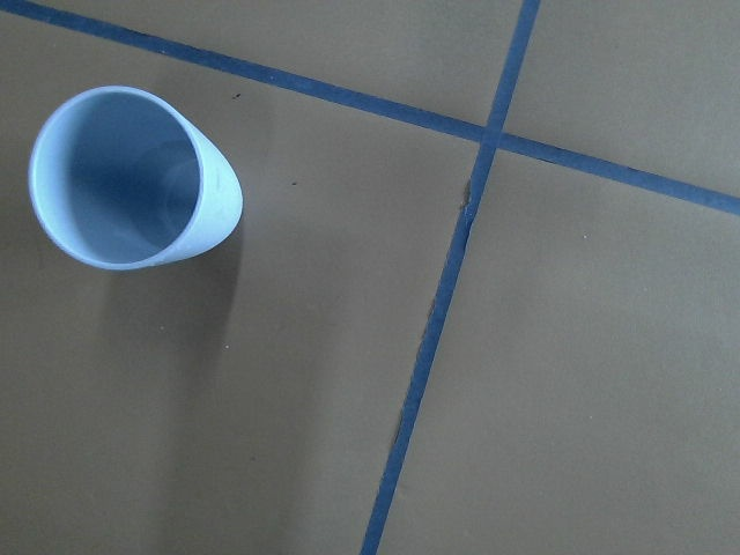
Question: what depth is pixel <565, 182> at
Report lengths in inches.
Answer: approximately 12.9 in

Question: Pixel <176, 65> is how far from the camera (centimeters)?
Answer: approximately 33.2 cm

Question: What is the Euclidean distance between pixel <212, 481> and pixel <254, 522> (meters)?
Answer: approximately 0.038 m

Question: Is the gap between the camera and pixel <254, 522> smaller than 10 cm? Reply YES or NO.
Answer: NO

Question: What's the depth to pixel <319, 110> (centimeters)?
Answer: approximately 33.1 cm

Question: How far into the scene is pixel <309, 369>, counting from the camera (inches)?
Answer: approximately 13.3 in

